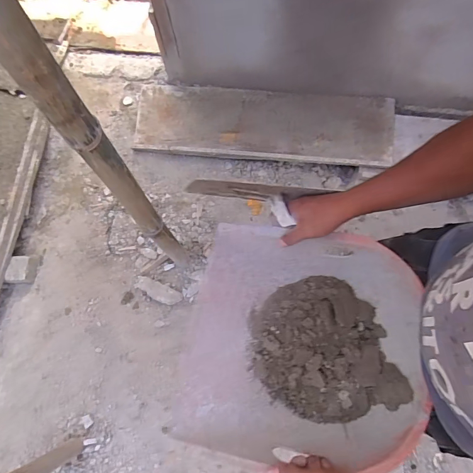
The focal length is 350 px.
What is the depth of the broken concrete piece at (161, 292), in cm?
138.1
